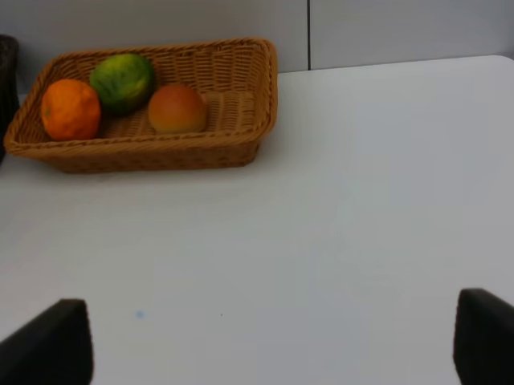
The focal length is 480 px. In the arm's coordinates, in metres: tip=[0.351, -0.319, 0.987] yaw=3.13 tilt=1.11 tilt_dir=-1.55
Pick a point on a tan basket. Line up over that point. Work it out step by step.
Tan basket: at (242, 149)
Going straight down, the gripper lands: below the picture
Offset right in the picture ≈ -0.034 m
Offset up in the picture ≈ 0.321 m
Picture right, in the arm's axes = (cos(yaw), sin(yaw)) = (cos(3.13), sin(3.13)) = (-1.000, 0.012)
Picture up, in the arm's axes = (-sin(yaw), cos(yaw)) = (-0.012, -1.000)
Move = offset right × picture right + offset up × picture up = -0.034 × (-1.000, 0.012) + 0.321 × (-0.012, -1.000) = (0.030, -0.321) m
Target = tip + move = (0.351, -0.319) + (0.030, -0.321) = (0.381, -0.640) m
Length of the move = √(0.030² + (-0.321)²) = 0.322 m
Lined up before the move (within 0.02 m)? 0.322 ≥ 0.02, so no
